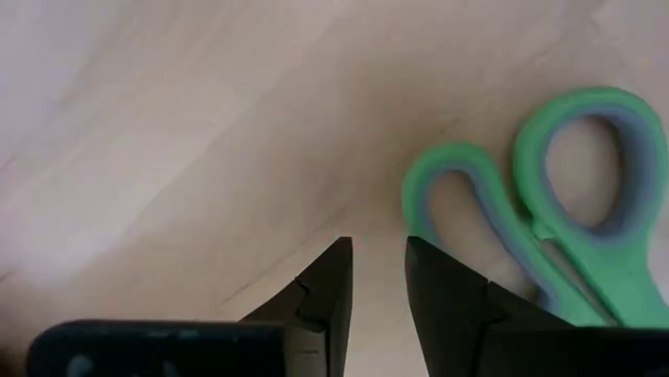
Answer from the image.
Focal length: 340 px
**Question:** What do the fingertips have to move, sideways, up/down and forward/back, to reach the green-handled scissors?
[a] right 74 mm, up 2 mm and back 3 mm
[b] left 74 mm, up 2 mm and back 3 mm
**Answer:** [a]

